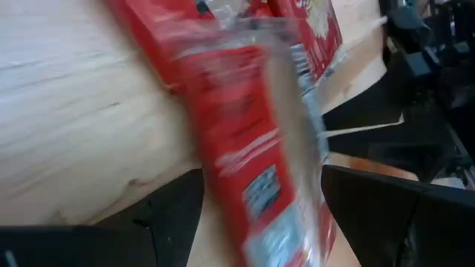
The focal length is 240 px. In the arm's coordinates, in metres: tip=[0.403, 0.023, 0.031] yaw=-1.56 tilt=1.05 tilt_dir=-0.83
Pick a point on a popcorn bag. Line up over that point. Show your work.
Popcorn bag: pixel (256, 149)
Going straight down, the gripper lands at: (237, 179)
Error right in the image ≈ 0.010 m
Error up in the image ≈ 0.016 m
Image right, in the arm's axes = (cos(yaw), sin(yaw)) = (cos(-1.56), sin(-1.56)) = (0.011, -1.000)
Image up, in the arm's axes = (-sin(yaw), cos(yaw)) = (1.000, 0.011)
Move = error right * image right + error up * image up = 0.010 * (0.011, -1.000) + 0.016 * (1.000, 0.011) = (0.016, -0.010) m
Target = tip + move = (0.403, 0.023) + (0.016, -0.010) = (0.419, 0.013) m
Distance to move = sqrt(0.016^2 + (-0.010)^2) = 0.019 m
Lined up to begin with (within 0.02 m)? 0.019 < 0.02, so yes
